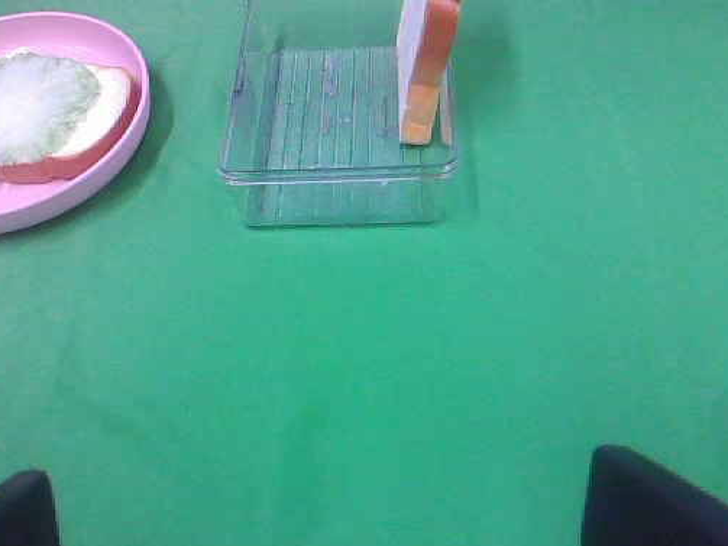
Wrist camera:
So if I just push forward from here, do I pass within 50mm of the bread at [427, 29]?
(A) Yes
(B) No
B
